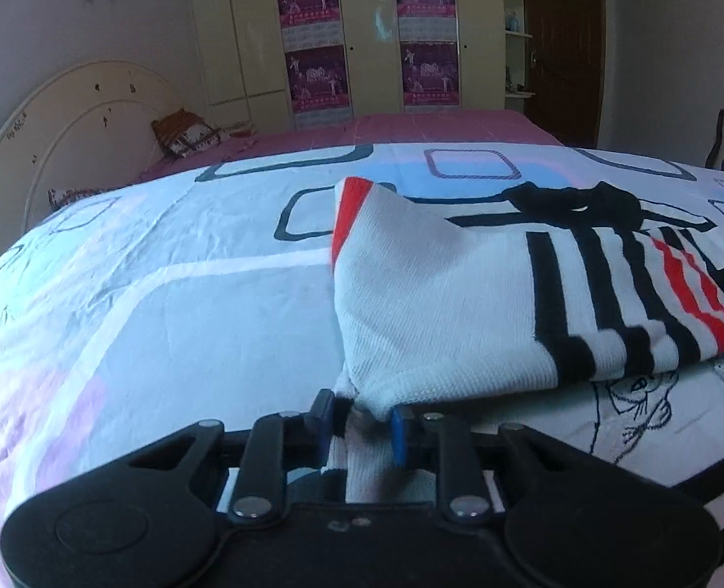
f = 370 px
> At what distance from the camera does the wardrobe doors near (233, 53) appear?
188 centimetres
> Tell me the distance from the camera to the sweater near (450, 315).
18 centimetres
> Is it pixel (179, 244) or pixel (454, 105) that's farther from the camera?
Pixel (454, 105)
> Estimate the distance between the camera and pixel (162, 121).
145 centimetres
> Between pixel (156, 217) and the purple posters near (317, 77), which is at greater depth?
The purple posters near (317, 77)
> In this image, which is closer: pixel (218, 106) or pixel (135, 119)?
Pixel (135, 119)
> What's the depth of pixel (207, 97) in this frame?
203 centimetres
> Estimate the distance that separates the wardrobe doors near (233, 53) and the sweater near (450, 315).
246 centimetres
